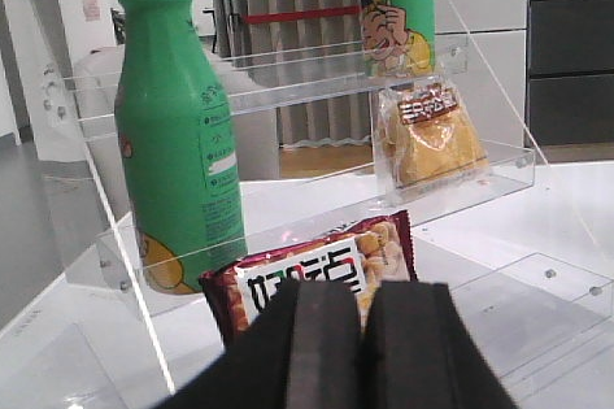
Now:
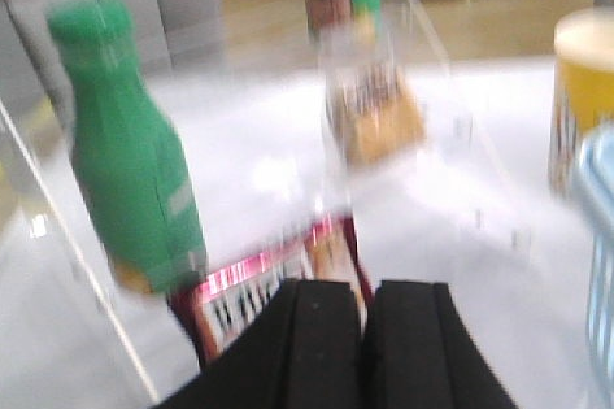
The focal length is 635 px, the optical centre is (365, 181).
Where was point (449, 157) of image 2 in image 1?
[511, 229]
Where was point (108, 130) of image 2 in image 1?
[154, 65]
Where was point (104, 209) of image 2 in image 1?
[140, 162]
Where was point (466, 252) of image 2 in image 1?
[538, 304]
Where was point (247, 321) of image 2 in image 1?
hidden
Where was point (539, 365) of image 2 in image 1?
out of view
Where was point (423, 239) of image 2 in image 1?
[487, 294]
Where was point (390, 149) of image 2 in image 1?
[447, 168]
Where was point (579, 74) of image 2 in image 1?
out of view
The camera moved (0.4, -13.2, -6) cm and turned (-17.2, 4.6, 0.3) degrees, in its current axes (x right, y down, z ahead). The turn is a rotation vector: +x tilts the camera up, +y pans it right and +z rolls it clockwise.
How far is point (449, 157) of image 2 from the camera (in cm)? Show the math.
Match in image 1: (511, 229)
Lens distortion: small
With the camera's turn undone = (511, 229) rotated by (17.2, -4.6, -0.3) degrees = (460, 36)
Shift in y = 36 − 157 = -121 px
Pixels from centre = 36 − 181 = -145 px
Depth = (focal length × move down − pixels from centre × move ahead) / shift = (635 × (-13.2) − (-145) × (-6)) / (-121) = (-8382 − 870) / (-121) = -9252 / (-121) = 76.5 cm
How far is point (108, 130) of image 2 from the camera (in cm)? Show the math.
Match in image 1: (154, 65)
Lens distortion: small
With the camera's turn undone = (154, 65) rotated by (17.2, -4.6, -0.3) degrees = (67, -157)
Shift in y = -157 − 130 = -287 px
Pixels from centre = -157 − 181 = -338 px
Depth = (focal length × move down − pixels from centre × move ahead) / shift = (635 × (-13.2) − (-338) × (-6)) / (-287) = (-8382 − 2028) / (-287) = -10410 / (-287) = 36.3 cm
